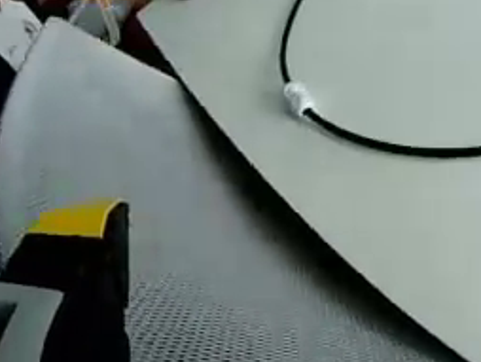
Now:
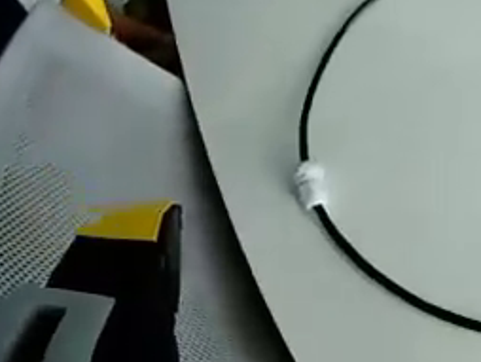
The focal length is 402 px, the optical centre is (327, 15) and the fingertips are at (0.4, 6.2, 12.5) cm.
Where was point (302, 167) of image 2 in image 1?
[287, 86]
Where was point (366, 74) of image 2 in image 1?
[324, 23]
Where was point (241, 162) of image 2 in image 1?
[238, 109]
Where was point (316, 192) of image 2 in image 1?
[303, 100]
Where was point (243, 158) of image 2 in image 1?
[239, 106]
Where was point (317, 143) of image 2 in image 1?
[296, 76]
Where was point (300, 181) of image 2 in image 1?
[289, 94]
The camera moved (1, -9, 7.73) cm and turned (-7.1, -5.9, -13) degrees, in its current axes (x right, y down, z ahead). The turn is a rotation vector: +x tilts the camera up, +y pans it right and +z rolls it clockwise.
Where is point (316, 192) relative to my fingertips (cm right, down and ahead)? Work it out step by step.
Same point in image 1: (303, 100)
Lens distortion: too large to triangulate
Depth by eye ≈ 25.2 cm
Right of the camera ≈ -0.7 cm
Down from the camera ≈ 11.9 cm
From the fingertips = (right, down, depth) − fingertips = (-0.7, 11.9, 25.2) − (0.4, 6.2, 12.5) = (-1.1, 5.7, 12.7) cm
Would closing now pinch that exact spot? no
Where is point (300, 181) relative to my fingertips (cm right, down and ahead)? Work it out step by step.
Same point in image 1: (289, 94)
Lens distortion: large, but it has little effect on this depth
Without the rotation = (289, 94) rotated by (7.1, 5.9, 13) degrees = (320, 38)
Disparity in y = 38 − 181 = -143 px
Pixels from centre = 38 − 15 = 23 px
Depth = (focal length × move down − pixels from centre × move ahead) ÷ disparity = (402 × (-9) − 23 × 7.73) ÷ (-143) = (-3618 − 177.79) ÷ (-143) = -3795.79 ÷ (-143) = 26.5 cm
Right of the camera ≈ -1.9 cm
Down from the camera ≈ 11.6 cm
From the fingertips = (right, down, depth) − fingertips = (-1.9, 11.6, 26.5) − (0.4, 6.2, 12.5) = (-2.3, 5.4, 14.0) cm
Would closing now pinch that exact spot? no
